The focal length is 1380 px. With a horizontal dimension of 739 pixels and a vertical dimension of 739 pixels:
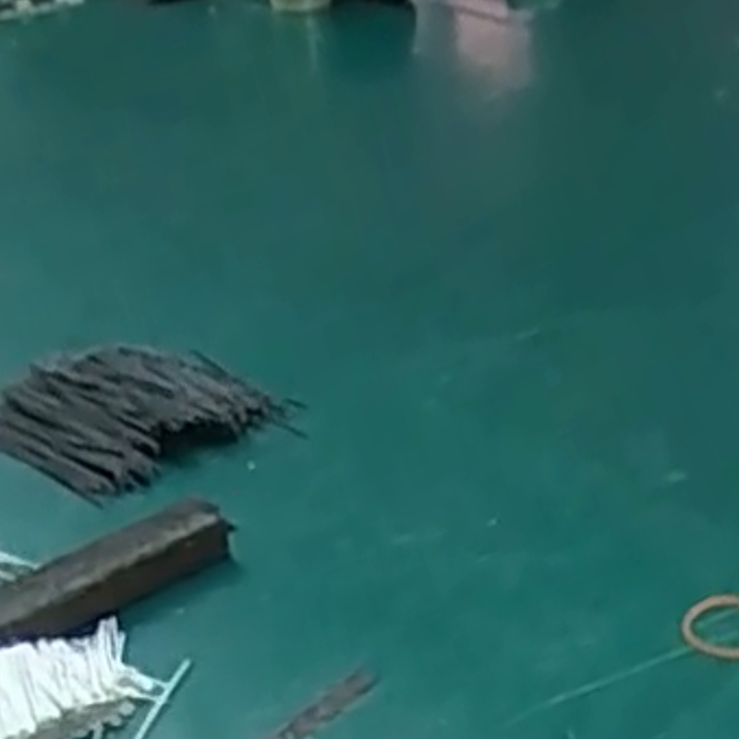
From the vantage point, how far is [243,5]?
1247 mm

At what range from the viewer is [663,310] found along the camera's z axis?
2.224 ft

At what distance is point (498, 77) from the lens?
4.456 ft

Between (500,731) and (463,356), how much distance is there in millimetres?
251

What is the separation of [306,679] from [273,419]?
0.547 ft

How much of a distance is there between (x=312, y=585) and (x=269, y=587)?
0.052ft

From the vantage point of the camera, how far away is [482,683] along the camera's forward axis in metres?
0.440

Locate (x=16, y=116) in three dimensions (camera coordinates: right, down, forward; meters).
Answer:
(-0.288, -0.207, 1.133)

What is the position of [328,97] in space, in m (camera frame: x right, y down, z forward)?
(-0.040, -0.267, 1.349)

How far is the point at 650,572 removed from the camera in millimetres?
487

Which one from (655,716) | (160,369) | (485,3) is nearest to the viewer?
(655,716)

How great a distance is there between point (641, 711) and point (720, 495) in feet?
0.412

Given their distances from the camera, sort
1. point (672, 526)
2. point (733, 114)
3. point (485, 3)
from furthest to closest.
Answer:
point (485, 3), point (733, 114), point (672, 526)

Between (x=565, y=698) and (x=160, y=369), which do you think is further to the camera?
(x=160, y=369)

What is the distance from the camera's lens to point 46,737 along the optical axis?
1.389 ft

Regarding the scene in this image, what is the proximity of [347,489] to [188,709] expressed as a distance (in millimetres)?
126

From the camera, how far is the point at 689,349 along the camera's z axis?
62.9 cm

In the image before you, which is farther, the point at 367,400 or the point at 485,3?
the point at 485,3

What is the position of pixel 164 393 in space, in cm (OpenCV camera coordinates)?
(-8.8, 1.0, 59.2)

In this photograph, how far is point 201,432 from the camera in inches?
22.70

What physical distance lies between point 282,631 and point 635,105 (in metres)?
1.309

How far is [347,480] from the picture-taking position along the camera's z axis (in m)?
0.547
